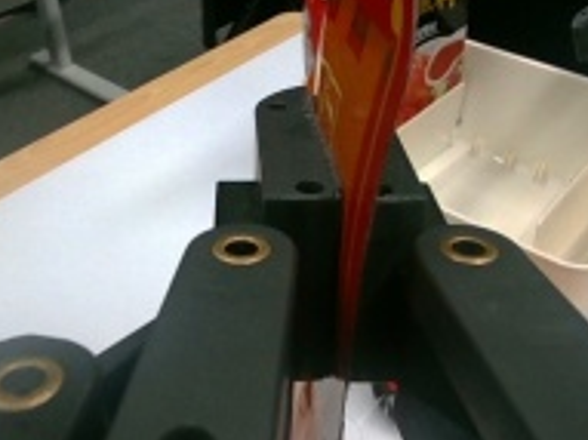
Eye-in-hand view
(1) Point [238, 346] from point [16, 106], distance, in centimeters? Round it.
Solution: About 204 cm.
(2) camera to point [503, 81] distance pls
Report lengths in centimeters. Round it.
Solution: About 50 cm.
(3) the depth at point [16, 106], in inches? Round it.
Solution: About 75 in.
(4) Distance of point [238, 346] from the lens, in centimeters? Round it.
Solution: About 6 cm.
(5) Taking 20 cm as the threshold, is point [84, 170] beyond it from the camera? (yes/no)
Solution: Yes.
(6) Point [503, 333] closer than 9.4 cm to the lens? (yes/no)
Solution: Yes.
